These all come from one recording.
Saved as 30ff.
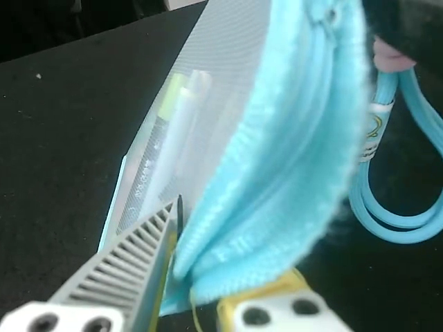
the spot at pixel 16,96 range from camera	35.8 cm
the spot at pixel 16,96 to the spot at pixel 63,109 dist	7.0 cm
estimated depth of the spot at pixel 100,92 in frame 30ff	34.6 cm
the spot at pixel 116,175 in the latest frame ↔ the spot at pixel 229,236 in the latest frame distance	20.5 cm
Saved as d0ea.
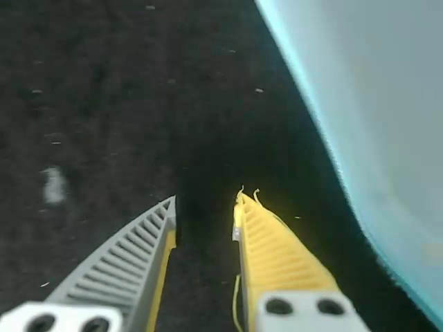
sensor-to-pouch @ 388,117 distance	13.1 cm
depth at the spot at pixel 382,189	13.6 cm
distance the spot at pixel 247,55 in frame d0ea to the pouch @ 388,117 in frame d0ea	6.4 cm
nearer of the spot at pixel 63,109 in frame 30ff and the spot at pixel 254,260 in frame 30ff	The spot at pixel 254,260 in frame 30ff
